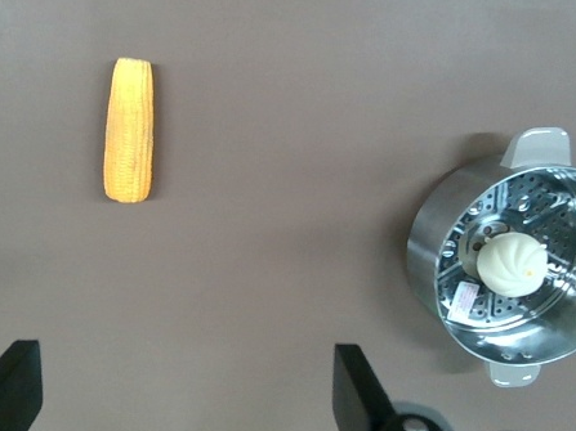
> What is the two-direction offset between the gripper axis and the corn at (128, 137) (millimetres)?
86 mm left / 57 mm up.
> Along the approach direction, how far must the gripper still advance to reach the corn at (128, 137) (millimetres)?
364 mm.
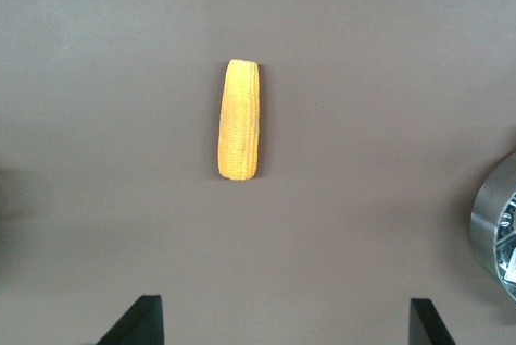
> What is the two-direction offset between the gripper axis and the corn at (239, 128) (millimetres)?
83 mm left / 50 mm up.
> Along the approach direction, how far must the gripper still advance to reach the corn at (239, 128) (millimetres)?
371 mm.
